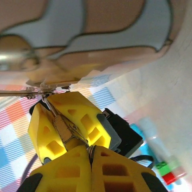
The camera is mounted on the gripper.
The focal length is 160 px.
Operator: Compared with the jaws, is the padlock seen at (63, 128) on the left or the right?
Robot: That's left.
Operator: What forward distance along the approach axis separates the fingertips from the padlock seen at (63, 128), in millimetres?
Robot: 14 millimetres from the fingertips.
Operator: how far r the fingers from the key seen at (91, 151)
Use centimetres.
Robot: 1.2 centimetres away.
